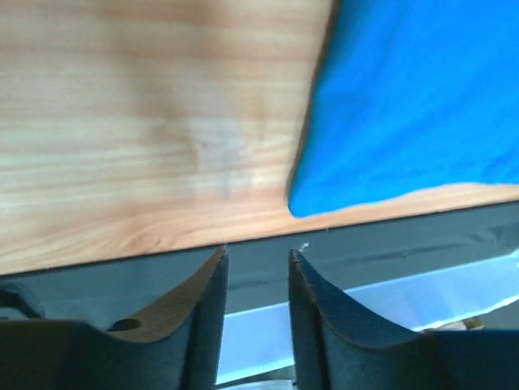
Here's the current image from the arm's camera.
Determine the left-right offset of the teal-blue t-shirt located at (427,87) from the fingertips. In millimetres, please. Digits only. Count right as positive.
64
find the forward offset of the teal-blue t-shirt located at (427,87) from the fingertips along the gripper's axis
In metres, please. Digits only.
0.039
